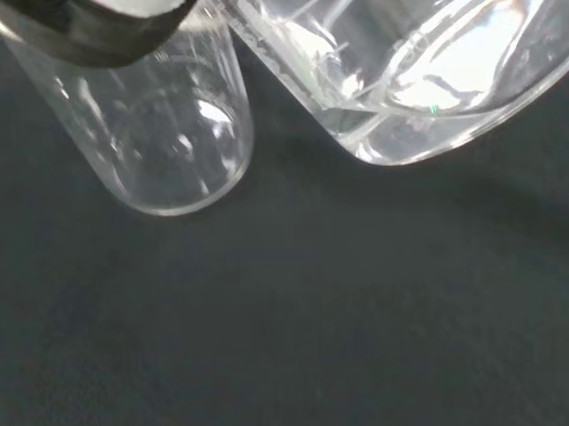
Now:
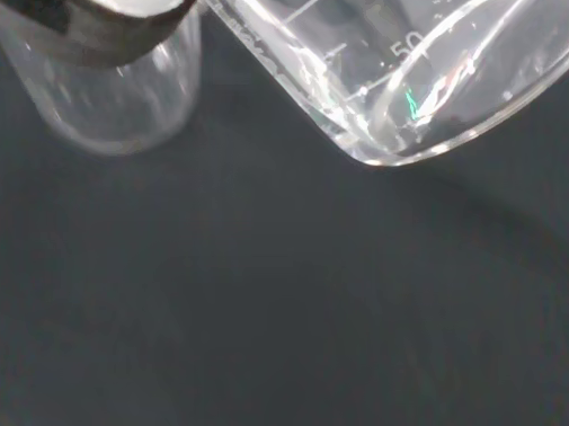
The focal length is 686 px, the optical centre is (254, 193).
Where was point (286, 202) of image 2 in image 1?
[352, 238]
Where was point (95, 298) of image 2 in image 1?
[164, 353]
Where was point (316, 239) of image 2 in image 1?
[387, 272]
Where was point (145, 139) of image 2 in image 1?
[205, 194]
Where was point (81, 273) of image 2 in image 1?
[150, 329]
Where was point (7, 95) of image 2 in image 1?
[75, 171]
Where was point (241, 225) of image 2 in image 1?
[307, 266]
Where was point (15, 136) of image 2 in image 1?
[83, 207]
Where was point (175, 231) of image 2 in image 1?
[240, 279]
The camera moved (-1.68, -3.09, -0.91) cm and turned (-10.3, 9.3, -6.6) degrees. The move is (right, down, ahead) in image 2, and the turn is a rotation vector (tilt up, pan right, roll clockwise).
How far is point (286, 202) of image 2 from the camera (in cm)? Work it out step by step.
Match in image 1: (352, 238)
Lens distortion: small
Corrected for the turn = (352, 238) rotated by (10.3, -9.3, 6.6) degrees = (241, 119)
Parallax in y = 119 - 202 = -83 px
Pixels from centre = 119 - 193 = -74 px
Depth = (focal length × move down - pixels from centre × move ahead) / parallax = (686 × (-3.09) - (-74) × (-0.91)) / (-83) = (-2119.74 - 67.34) / (-83) = -2187.08 / (-83) = 26.4 cm
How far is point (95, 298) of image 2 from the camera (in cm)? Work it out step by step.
Match in image 1: (164, 353)
Lens distortion: small
Corrected for the turn = (164, 353) rotated by (10.3, -9.3, 6.6) degrees = (40, 212)
Parallax in y = 212 - 298 = -86 px
Pixels from centre = 212 - 193 = 19 px
Depth = (focal length × move down - pixels from centre × move ahead) / parallax = (686 × (-3.09) - 19 × (-0.91)) / (-86) = (-2119.74 - (-17.29)) / (-86) = -2102.45 / (-86) = 24.4 cm
